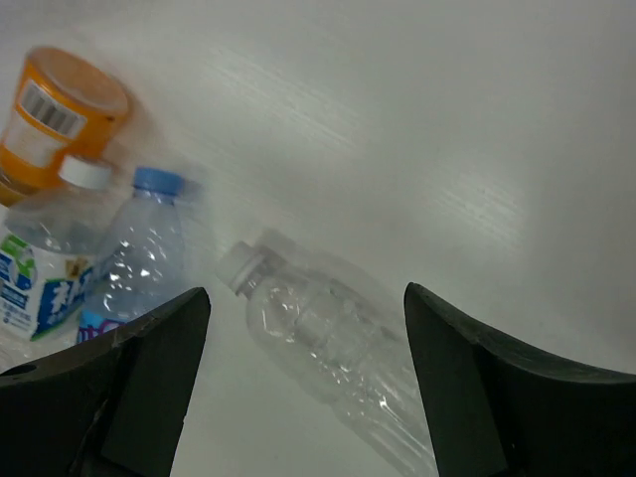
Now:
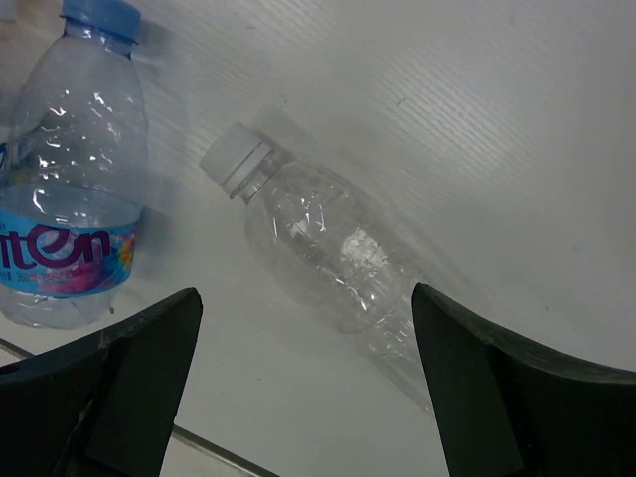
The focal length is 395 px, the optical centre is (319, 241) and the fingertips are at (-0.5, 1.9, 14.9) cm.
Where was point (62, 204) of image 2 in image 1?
[124, 305]
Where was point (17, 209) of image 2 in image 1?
[94, 310]
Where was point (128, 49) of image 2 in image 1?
[172, 200]
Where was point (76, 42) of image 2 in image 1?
[140, 199]
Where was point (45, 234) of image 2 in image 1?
[109, 325]
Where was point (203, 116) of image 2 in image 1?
[224, 238]
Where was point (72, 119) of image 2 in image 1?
[133, 247]
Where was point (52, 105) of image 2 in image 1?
[121, 239]
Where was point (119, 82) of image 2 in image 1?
[166, 220]
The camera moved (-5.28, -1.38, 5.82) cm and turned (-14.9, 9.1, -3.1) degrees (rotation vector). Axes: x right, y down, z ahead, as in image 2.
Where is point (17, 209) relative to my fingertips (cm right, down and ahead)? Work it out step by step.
In image 1: (94, 310)
Lens distortion: small, but there's too little parallax to triangulate reliably
Estimated depth: about 18.0 cm
Right of the camera: about -14.0 cm
Down from the camera: about -1.5 cm
Offset = (right, down, depth) - fingertips = (-14.0, -1.5, 18.0) - (-0.5, 1.9, 14.9) = (-13.5, -3.4, 3.1) cm
Is that point where the fingertips would close? no
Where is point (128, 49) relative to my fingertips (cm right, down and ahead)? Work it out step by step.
In image 1: (172, 200)
Lens distortion: small
Corrected for the turn = (172, 200) rotated by (14.9, -9.1, 3.1) degrees = (87, 71)
Shift in x = 87 - 128 = -41 px
Pixels from centre = 87 - 319 = -232 px
Depth = (focal length * move right - pixels from centre * move ahead) / shift = (395 * (-5.28) - (-232) * 5.82) / (-41) = (-2085.6 - (-1350.24)) / (-41) = -735.36 / (-41) = 17.9 cm
Right of the camera: about -8.9 cm
Down from the camera: about -8.9 cm
Offset = (right, down, depth) - fingertips = (-8.9, -8.9, 17.9) - (-0.5, 1.9, 14.9) = (-8.4, -10.8, 3.0) cm
Is that point where the fingertips would close? no
